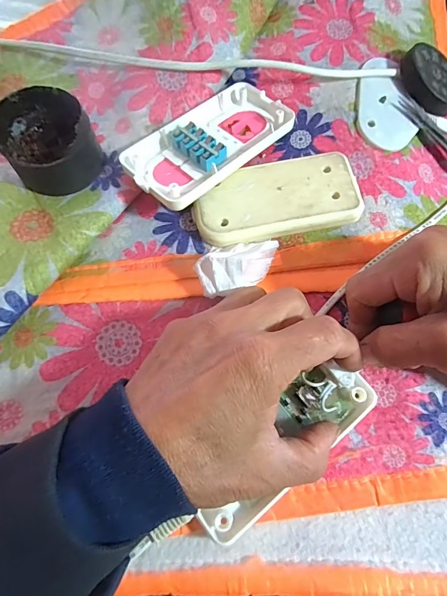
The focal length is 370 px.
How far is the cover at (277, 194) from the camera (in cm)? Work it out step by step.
Endpoints: (192, 215), (358, 184)
True size ≈ 11.8 cm
Size in the image = √((358 − 192)² + (215 − 184)²) = 169 px
Depth = focal length × true size / size in the image = 370 × 11.8 / 169 = 25.8 cm
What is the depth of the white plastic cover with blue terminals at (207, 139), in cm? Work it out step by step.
Endpoints: (140, 188), (266, 95)
True size ≈ 11.5 cm
Size in the image = √((266 − 140)² + (188 − 95)²) = 157 px
Depth = focal length × true size / size in the image = 370 × 11.5 / 157 = 27.1 cm
